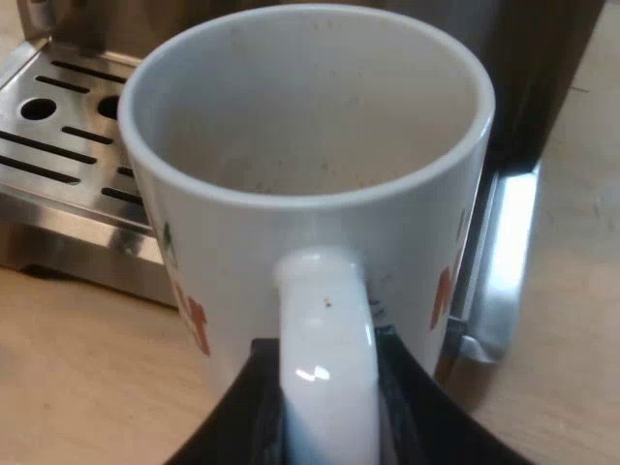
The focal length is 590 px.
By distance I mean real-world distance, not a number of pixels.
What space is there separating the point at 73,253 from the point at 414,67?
0.21 meters

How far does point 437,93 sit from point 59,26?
0.955 feet

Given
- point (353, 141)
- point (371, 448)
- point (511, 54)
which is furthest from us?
point (511, 54)

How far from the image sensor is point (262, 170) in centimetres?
18.3

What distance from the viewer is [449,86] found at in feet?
0.48

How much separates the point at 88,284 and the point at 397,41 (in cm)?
24.5

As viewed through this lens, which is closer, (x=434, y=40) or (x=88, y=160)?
(x=434, y=40)

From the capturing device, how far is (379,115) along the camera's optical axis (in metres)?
0.17

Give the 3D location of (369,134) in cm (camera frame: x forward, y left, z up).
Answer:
(17.4, -1.5, 3.2)

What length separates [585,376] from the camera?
1.051ft

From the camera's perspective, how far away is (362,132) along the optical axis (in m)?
0.17

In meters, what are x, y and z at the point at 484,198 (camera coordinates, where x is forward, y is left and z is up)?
(0.317, -0.089, 0.024)

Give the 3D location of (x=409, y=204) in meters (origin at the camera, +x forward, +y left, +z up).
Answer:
(0.118, -0.018, 0.008)

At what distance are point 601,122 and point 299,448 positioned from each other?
0.43 m

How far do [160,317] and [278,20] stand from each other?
0.21 m

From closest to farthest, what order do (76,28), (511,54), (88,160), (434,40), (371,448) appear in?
(371,448)
(434,40)
(511,54)
(88,160)
(76,28)

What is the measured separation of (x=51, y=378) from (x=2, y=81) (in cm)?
17.8

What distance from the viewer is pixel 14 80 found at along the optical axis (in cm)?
34.9

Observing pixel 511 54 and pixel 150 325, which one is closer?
pixel 511 54

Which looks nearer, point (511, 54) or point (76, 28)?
point (511, 54)

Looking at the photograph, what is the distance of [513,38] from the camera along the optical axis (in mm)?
276

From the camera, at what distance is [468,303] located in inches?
10.86

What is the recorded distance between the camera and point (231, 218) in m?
0.11
